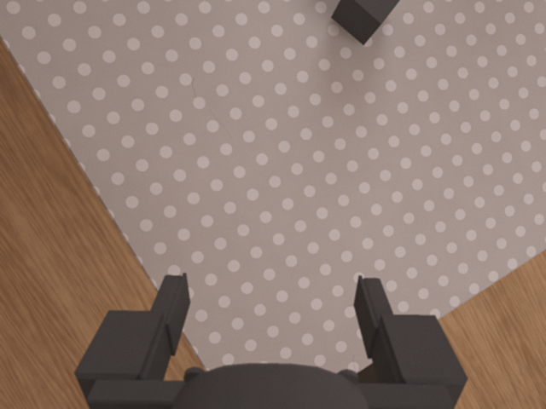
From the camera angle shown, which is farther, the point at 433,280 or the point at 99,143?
the point at 433,280

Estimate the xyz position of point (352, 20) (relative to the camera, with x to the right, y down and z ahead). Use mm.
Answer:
(56, -129, 243)

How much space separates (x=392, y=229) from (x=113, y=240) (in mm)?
737

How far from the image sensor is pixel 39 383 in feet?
2.658

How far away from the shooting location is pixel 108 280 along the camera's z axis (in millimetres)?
825

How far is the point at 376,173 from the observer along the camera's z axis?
261 mm

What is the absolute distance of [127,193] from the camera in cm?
24.1

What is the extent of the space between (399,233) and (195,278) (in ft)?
0.510

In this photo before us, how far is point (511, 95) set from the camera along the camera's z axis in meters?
0.273

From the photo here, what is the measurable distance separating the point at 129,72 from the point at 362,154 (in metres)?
0.176

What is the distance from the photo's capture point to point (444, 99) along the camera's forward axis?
266mm

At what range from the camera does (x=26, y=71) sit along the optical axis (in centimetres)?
23.2

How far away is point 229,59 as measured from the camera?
0.812 ft

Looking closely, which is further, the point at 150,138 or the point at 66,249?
the point at 66,249

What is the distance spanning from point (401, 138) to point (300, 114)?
79mm

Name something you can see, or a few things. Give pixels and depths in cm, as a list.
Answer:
- cube [363,16]: 23.2 cm

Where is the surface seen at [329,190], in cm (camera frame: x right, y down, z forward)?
(4.2, -1.0, 25.7)
